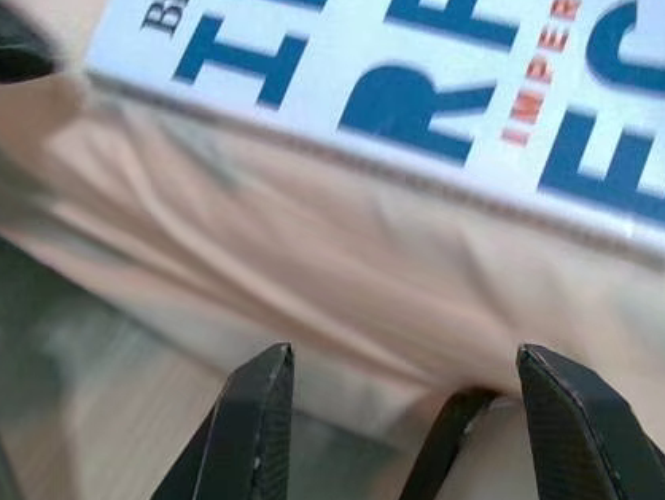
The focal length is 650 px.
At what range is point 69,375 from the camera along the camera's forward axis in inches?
24.56

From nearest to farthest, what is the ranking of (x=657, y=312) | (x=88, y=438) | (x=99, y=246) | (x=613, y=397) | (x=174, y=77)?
(x=613, y=397), (x=657, y=312), (x=174, y=77), (x=99, y=246), (x=88, y=438)

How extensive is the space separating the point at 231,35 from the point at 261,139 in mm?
37

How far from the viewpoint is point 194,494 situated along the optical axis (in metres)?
0.075

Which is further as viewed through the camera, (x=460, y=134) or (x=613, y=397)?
(x=460, y=134)

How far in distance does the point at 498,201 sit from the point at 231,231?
10.2 cm

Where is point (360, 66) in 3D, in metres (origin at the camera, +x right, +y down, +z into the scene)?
(0.009, -0.057, 0.205)

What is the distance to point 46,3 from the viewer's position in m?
0.254

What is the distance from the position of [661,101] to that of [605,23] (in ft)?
0.093

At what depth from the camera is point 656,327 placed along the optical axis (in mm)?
172

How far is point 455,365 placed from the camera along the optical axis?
0.780 ft

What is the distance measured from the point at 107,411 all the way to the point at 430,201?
0.505 metres

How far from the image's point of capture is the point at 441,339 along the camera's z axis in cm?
22.5

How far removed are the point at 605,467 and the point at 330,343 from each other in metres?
0.211

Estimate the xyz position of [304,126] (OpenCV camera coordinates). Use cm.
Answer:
(-0.8, -3.8, 20.5)

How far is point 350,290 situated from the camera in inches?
9.11

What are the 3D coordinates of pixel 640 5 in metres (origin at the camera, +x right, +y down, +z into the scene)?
(0.087, -0.069, 0.181)

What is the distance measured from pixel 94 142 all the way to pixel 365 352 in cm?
13.5

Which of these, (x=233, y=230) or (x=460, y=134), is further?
(x=233, y=230)

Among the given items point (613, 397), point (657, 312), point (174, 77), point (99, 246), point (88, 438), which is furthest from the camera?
point (88, 438)

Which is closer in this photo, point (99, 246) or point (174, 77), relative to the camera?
point (174, 77)

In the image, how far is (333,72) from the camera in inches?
8.12

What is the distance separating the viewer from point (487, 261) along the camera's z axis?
0.625 ft
